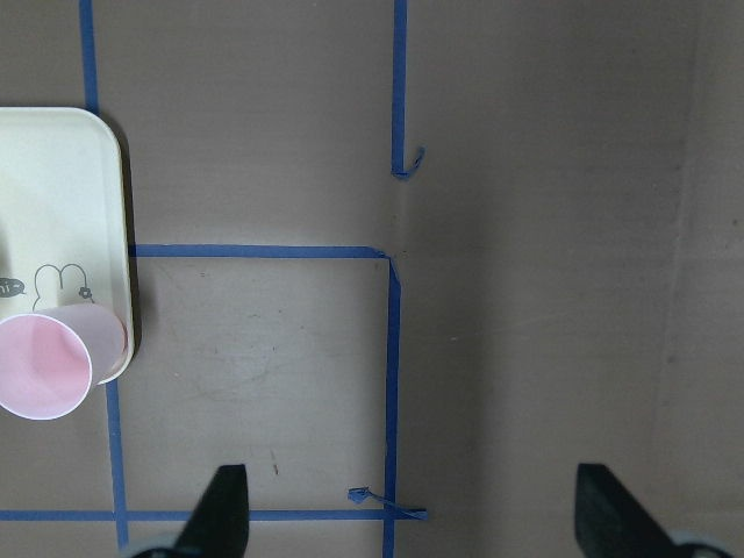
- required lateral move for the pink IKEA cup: left
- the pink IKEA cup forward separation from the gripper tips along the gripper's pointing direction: 27.9 cm
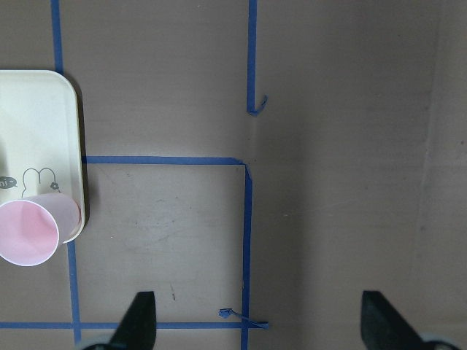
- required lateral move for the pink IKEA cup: left
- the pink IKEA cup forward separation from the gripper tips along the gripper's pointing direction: 27.7 cm
